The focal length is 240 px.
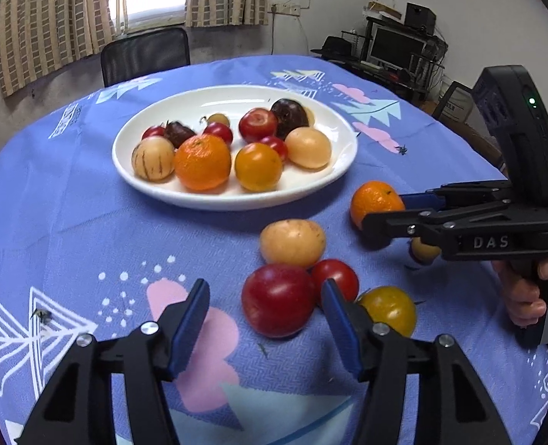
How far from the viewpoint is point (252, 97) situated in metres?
0.31

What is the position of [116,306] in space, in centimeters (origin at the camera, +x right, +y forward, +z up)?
(-10.4, 12.3, -5.6)

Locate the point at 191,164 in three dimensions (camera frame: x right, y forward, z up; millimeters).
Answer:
(-61, 163, 43)

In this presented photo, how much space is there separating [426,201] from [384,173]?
0.09 m

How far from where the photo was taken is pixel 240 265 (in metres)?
0.16

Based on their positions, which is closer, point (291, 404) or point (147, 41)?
point (291, 404)

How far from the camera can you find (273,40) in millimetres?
1181

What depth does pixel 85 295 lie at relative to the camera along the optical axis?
0.398ft

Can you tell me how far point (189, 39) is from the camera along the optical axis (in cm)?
96.6

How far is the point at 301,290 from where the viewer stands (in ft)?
0.37

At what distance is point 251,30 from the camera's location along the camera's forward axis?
42.48 inches

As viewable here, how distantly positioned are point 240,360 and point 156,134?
0.697ft

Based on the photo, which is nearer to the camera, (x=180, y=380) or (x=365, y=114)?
(x=180, y=380)

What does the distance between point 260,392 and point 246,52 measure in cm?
157.5

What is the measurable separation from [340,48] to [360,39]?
0.33 metres

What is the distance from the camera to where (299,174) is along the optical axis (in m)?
0.21

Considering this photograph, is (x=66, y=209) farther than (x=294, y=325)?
Yes

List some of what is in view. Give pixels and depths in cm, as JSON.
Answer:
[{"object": "red plum", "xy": [278, 299], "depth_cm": 10.9}]
